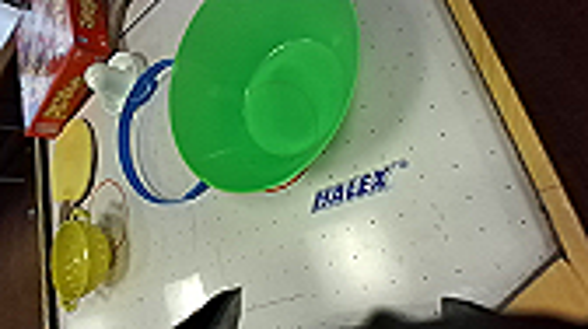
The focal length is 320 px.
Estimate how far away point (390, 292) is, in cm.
26.3
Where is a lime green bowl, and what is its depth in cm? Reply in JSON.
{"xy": [264, 71], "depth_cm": 35.9}
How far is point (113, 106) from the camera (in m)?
0.525
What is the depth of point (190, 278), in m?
0.404
